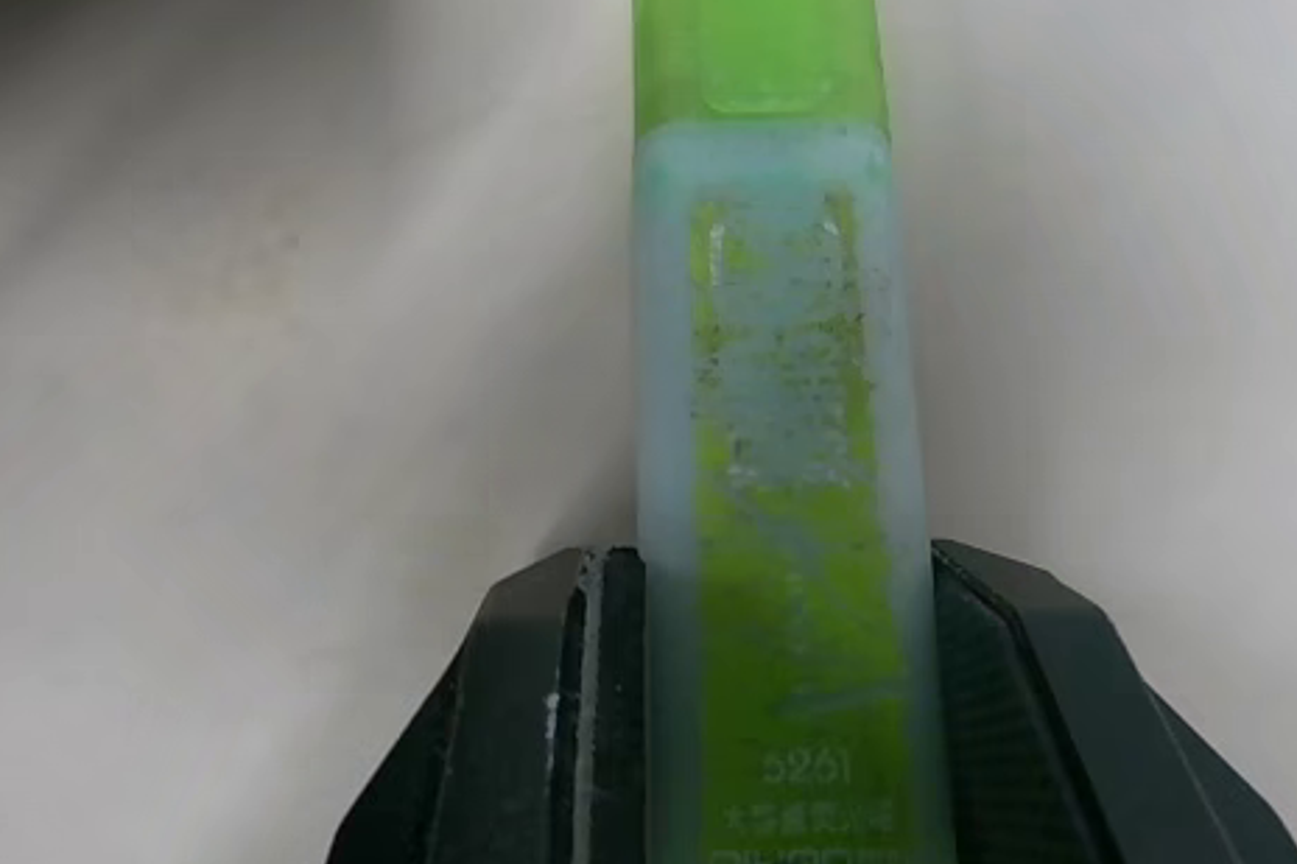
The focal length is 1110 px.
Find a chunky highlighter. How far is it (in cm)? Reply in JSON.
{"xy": [789, 471], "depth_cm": 8.5}
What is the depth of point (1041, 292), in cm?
10.8
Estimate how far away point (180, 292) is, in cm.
11.0
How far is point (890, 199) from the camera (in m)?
0.092
